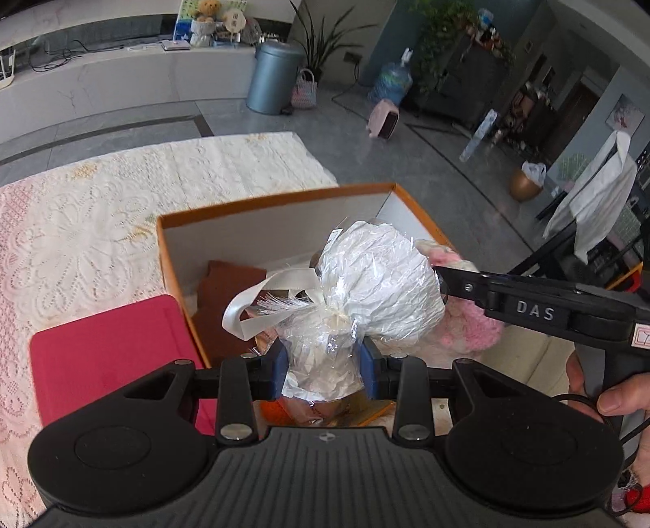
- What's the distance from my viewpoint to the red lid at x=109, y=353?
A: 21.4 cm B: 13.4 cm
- B
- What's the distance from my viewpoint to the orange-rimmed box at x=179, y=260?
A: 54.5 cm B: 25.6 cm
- B
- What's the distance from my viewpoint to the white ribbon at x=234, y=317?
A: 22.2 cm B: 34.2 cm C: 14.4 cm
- C
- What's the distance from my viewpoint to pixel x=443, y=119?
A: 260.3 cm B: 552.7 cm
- A
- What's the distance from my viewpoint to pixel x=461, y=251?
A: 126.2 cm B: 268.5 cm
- A
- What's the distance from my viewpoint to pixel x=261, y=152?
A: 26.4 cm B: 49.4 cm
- B
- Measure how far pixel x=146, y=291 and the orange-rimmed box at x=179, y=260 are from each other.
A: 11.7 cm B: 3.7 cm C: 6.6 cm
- C
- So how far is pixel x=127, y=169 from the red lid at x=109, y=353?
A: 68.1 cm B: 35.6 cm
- B
